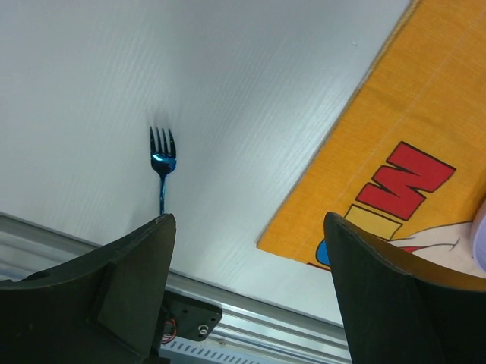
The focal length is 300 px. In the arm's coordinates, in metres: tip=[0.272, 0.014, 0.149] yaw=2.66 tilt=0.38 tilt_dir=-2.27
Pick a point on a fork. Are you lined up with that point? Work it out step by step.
Fork: pixel (162, 157)
Spot straight below the gripper: (237, 131)
Gap right in the image ≈ -0.070 m
Gap up in the image ≈ -0.023 m
Image right, in the arm's axes = (cos(yaw), sin(yaw)) = (cos(2.66), sin(2.66)) = (-0.886, 0.463)
Image up, in the arm's axes = (-sin(yaw), cos(yaw)) = (-0.463, -0.886)
Move = gap right · image right + gap up · image up = -0.070 · (-0.886, 0.463) + (-0.023) · (-0.463, -0.886) = (0.073, -0.012) m
Target = tip + move = (0.272, 0.014) + (0.073, -0.012) = (0.345, 0.002) m
Length of the move = √(0.073² + (-0.012)²) = 0.074 m
Lined up (within 0.02 m)? 0.074 ≥ 0.02, so no
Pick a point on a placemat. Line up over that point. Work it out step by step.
Placemat: pixel (399, 167)
Spot straight below the gripper: (237, 131)
Gap right in the image ≈ 0.160 m
Gap up in the image ≈ -0.043 m
Image right, in the arm's axes = (cos(yaw), sin(yaw)) = (cos(2.66), sin(2.66)) = (-0.886, 0.463)
Image up, in the arm's axes = (-sin(yaw), cos(yaw)) = (-0.463, -0.886)
Move = gap right · image right + gap up · image up = 0.160 · (-0.886, 0.463) + (-0.043) · (-0.463, -0.886) = (-0.122, 0.112) m
Target = tip + move = (0.272, 0.014) + (-0.122, 0.112) = (0.150, 0.126) m
Length of the move = √((-0.122)² + 0.112²) = 0.166 m
Lined up before moving (within 0.02 m)? 0.166 ≥ 0.02, so no
